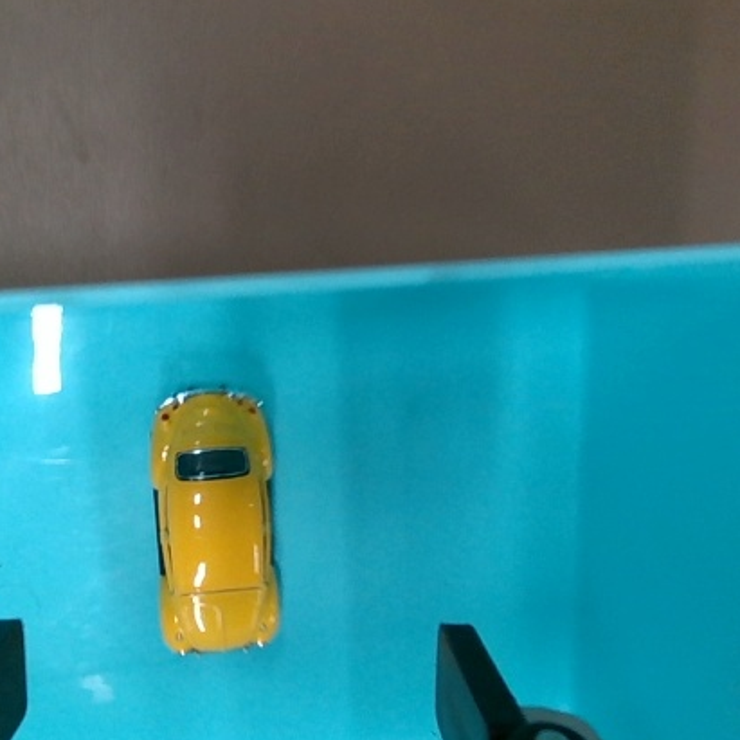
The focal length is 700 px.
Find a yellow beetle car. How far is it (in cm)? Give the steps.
Position in the image: (209, 436)
Edge pixels: (208, 392), (221, 651)
Size in the image = √((221 - 208)² + (651 - 392)²) = 259 px
Physical size ≈ 9.6 cm
Depth = focal length × physical size / size in the image = 700 × 9.6 / 259 = 25.9 cm
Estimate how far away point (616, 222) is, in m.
0.280
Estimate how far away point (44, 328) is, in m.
0.260
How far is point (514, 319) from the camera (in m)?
0.285
